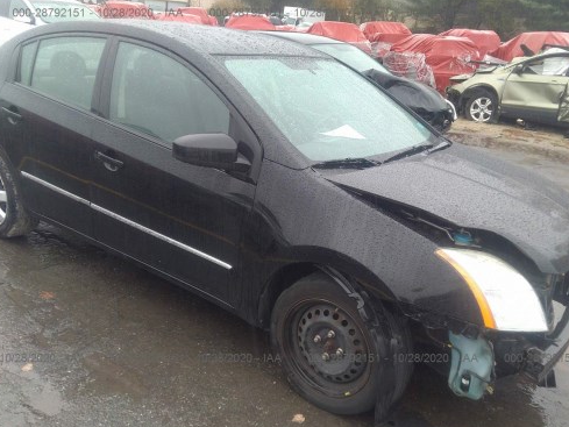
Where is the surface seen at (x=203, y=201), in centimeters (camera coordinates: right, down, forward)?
(-42, -6, 303)

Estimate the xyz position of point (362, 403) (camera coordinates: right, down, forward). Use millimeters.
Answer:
(361, 876, 2686)

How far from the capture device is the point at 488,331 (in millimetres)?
2299

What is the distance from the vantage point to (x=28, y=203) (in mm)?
4125

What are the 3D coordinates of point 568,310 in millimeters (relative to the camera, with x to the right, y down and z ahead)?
(1377, 468, 2795)

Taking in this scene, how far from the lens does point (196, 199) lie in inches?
120

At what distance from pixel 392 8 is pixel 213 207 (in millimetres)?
42154

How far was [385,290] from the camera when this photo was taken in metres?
2.47

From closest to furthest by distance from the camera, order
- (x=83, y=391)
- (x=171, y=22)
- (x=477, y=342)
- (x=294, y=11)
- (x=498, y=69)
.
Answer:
(x=477, y=342)
(x=83, y=391)
(x=171, y=22)
(x=498, y=69)
(x=294, y=11)

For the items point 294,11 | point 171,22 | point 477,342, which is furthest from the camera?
point 294,11

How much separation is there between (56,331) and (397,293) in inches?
81.0

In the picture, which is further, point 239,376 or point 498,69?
point 498,69

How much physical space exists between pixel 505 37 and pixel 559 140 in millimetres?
28381

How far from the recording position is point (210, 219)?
3029 mm

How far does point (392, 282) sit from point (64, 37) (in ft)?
9.22

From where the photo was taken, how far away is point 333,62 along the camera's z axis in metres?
4.06

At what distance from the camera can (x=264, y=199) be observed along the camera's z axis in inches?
111

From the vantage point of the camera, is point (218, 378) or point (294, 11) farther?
point (294, 11)

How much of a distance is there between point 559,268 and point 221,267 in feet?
5.30

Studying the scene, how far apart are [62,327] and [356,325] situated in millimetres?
1819

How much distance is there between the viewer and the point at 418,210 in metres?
2.56

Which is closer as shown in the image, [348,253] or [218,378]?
[348,253]

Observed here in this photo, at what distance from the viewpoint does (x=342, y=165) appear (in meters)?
2.91
